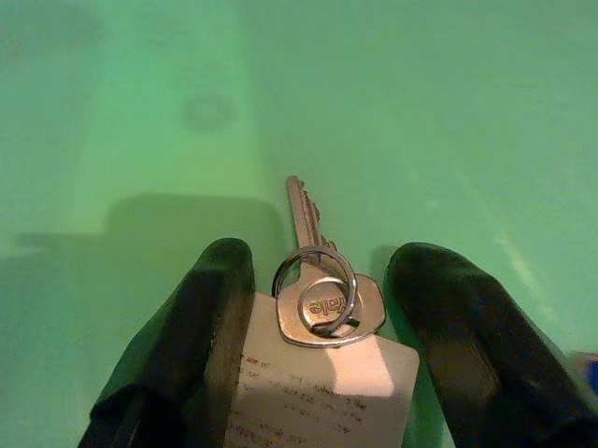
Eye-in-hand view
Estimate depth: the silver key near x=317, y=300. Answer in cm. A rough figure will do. That's 10cm.
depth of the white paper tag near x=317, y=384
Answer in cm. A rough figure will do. The depth is 9cm.
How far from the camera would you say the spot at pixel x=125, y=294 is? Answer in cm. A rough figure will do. Somewhere near 10cm.
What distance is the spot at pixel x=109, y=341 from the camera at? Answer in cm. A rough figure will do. Roughly 9cm from the viewpoint.
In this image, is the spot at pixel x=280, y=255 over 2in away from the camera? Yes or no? Yes
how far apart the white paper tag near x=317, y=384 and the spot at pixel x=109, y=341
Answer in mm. Estimated: 53mm.
